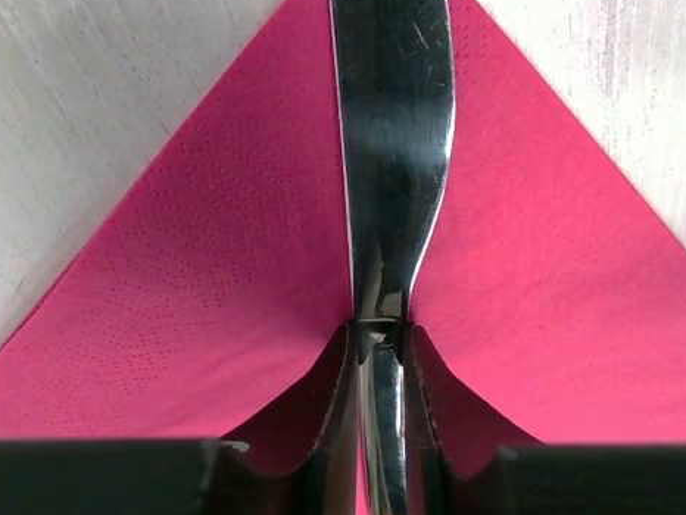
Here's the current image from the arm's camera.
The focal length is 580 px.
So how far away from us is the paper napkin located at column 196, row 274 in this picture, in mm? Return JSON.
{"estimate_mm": 135}
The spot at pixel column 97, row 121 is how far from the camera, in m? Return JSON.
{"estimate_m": 0.113}
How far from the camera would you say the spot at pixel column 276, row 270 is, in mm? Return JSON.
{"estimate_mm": 137}
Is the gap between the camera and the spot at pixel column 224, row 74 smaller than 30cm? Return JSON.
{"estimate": true}
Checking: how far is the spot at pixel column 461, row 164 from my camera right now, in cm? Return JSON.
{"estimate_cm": 12.4}
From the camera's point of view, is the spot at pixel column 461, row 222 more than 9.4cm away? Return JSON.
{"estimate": true}
